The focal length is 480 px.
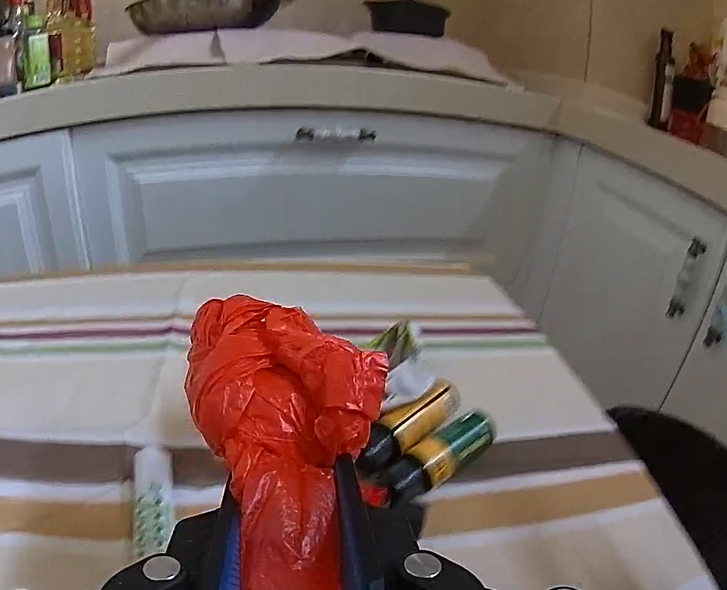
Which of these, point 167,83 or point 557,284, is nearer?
point 167,83

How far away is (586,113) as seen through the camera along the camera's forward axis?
0.698 metres

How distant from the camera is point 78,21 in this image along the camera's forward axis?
0.729m

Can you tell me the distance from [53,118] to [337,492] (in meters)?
0.682

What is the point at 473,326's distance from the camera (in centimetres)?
38.3

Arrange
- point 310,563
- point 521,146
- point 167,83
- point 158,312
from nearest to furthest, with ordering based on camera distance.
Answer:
1. point 310,563
2. point 158,312
3. point 167,83
4. point 521,146

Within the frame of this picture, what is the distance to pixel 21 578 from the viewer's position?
0.143 metres

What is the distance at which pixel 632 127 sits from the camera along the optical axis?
1.992 ft

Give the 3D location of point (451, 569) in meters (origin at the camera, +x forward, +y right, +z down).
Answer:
(0.074, 0.017, 0.048)

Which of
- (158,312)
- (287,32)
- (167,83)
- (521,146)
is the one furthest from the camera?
(521,146)

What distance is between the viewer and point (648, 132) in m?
0.576

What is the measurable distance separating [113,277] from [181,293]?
80 mm

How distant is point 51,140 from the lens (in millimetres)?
560

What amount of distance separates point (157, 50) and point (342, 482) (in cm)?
81.5

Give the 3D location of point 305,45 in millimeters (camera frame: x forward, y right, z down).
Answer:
(684, -77, -399)

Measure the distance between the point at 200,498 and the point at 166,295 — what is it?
0.219 metres

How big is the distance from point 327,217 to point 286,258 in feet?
0.309

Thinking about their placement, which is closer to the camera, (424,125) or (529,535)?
(529,535)

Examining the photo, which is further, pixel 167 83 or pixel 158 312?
pixel 167 83

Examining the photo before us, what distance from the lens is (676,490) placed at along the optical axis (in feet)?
1.331

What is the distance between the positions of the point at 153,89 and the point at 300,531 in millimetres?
648

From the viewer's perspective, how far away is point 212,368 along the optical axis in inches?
4.82

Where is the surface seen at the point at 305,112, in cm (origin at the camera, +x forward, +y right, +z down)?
(66.7, -7.7, -27.0)
